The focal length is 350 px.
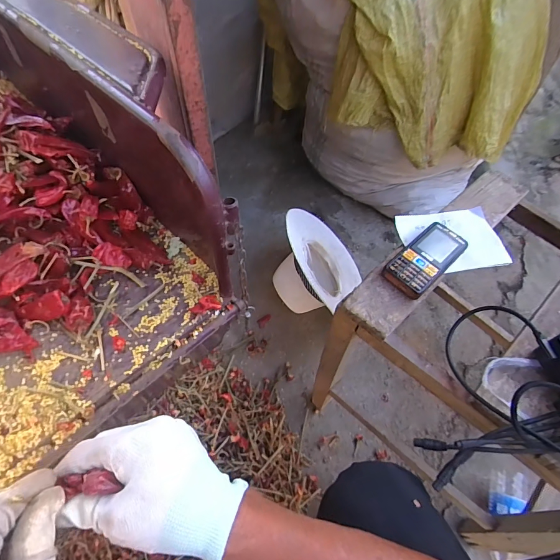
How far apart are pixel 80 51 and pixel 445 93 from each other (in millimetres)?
684

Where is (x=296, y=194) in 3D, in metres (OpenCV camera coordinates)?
(0.054, -0.282, 1.165)

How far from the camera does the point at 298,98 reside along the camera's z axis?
1.19 metres

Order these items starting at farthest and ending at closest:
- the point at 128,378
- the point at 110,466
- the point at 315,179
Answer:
the point at 315,179 > the point at 128,378 > the point at 110,466

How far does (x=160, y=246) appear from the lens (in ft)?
1.76

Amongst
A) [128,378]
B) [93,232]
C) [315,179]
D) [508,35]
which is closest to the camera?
[128,378]

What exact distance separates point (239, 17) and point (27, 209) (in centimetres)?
94.5

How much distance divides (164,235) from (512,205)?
532 mm

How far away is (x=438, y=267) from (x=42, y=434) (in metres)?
0.50

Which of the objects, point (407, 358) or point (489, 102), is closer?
point (407, 358)

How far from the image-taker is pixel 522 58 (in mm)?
798

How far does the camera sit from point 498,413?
36.3 centimetres

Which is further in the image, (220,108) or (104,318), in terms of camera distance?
(220,108)

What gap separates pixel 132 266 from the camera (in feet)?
1.66

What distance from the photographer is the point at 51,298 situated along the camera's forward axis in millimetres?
435

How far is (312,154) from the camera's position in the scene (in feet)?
3.72

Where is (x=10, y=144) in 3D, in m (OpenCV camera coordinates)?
(-0.378, -0.189, 0.494)

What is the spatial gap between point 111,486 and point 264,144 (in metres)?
1.25

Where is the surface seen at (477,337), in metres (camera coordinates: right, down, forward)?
(0.485, 0.141, 0.867)

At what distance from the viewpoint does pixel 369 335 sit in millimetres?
439

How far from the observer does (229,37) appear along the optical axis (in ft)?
3.60

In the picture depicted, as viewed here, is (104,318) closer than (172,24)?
No

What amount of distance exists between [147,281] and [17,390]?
194 mm
